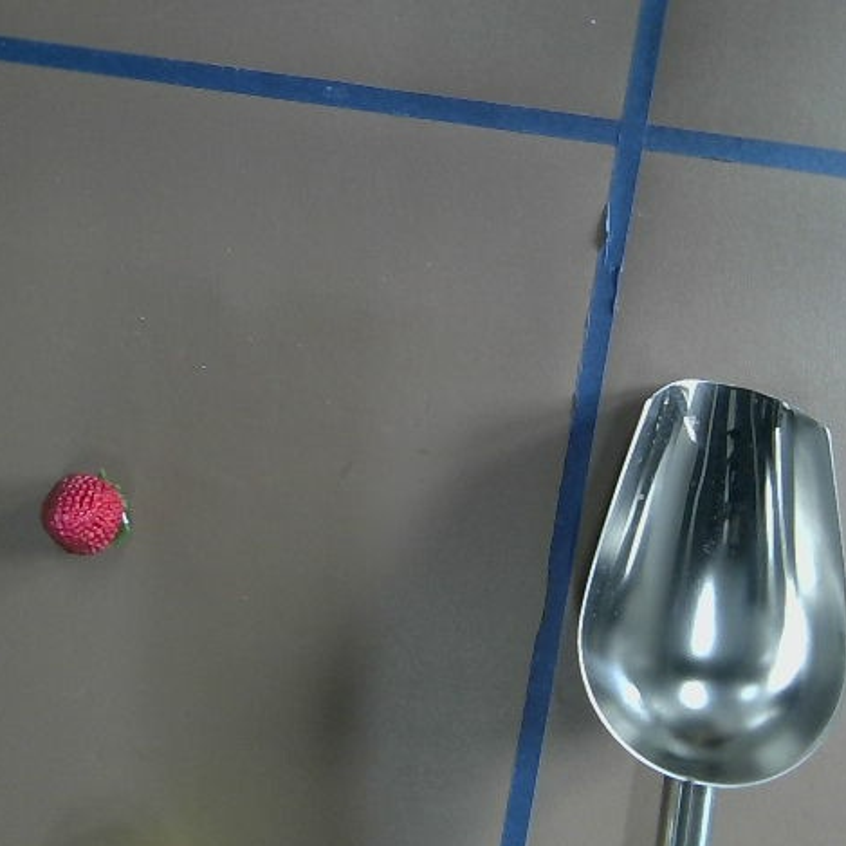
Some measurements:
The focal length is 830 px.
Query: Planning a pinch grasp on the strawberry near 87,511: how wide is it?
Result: 1.3 inches.
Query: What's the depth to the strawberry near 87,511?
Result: 12.8 inches.
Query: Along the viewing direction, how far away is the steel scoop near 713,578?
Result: 12.5 inches.
